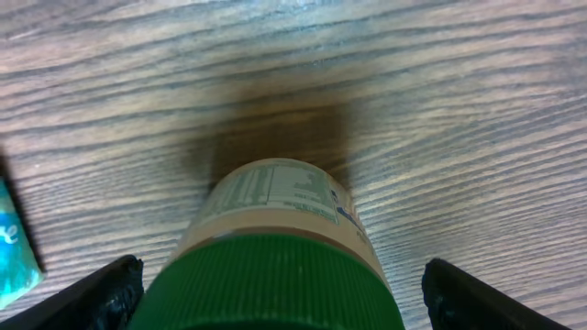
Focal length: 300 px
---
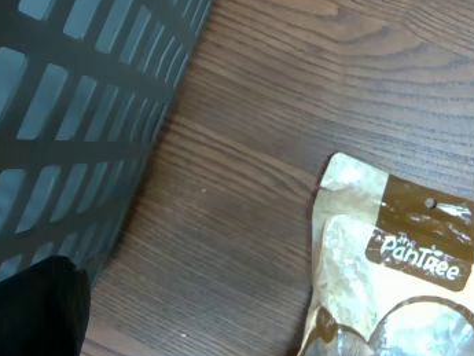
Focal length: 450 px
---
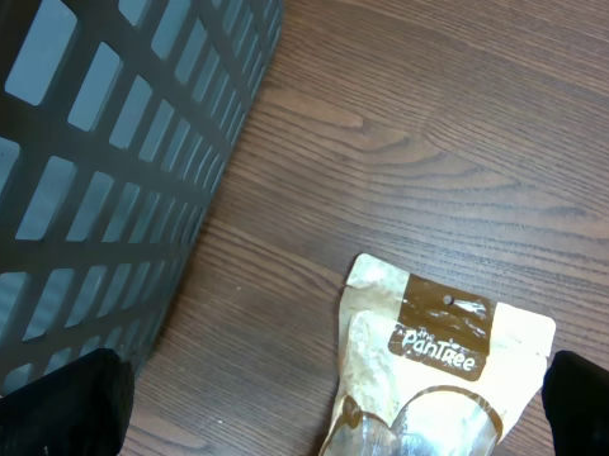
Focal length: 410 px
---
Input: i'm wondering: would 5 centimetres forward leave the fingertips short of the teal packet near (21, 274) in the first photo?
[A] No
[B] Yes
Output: A
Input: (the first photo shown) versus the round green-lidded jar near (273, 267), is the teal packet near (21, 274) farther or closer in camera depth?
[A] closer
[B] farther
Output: B
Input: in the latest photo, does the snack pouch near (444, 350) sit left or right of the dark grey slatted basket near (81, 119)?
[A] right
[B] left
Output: A
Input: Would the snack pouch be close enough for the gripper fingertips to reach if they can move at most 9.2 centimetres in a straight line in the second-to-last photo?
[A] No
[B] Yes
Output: A
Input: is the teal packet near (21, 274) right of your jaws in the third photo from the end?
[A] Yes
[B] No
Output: B
